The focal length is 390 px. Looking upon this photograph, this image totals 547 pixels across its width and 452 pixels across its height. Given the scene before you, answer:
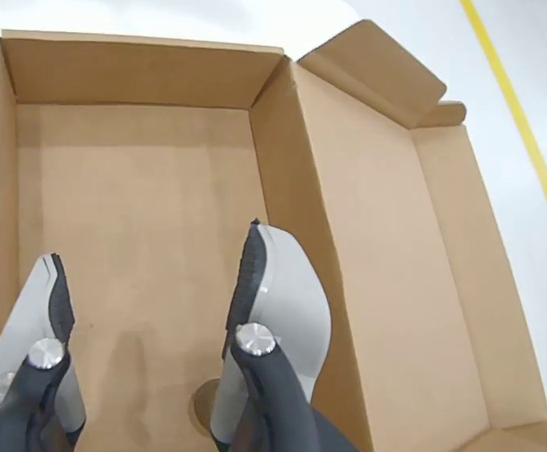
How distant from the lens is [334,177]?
30.5 cm

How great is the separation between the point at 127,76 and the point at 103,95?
0.094 feet

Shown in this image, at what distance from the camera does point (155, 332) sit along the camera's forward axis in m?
0.265

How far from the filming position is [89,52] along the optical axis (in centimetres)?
25.4

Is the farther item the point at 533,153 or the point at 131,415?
the point at 533,153

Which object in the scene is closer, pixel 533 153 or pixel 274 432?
pixel 274 432

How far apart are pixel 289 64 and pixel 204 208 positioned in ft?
0.428

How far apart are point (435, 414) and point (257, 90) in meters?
0.292

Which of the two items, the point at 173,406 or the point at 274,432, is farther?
the point at 173,406

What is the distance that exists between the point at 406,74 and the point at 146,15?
9.68 inches

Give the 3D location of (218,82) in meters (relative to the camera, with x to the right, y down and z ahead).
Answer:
(-0.046, -0.119, 0.322)

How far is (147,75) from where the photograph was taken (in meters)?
0.292

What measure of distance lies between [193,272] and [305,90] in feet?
0.549

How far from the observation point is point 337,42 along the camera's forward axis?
321 mm

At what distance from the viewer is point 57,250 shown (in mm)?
251

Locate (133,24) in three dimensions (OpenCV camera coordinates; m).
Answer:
(-0.129, -0.191, 0.348)

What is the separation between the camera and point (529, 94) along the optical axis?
1.923 metres

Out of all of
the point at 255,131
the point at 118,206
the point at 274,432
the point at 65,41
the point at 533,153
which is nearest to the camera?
the point at 274,432

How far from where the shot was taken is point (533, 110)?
188.7 centimetres

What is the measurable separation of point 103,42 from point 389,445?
32.5 centimetres

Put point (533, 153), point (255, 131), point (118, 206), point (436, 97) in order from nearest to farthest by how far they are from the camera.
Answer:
point (118, 206) < point (255, 131) < point (436, 97) < point (533, 153)

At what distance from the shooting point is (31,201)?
25.3 centimetres

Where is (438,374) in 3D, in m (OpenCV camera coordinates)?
(0.129, 0.118, 0.330)
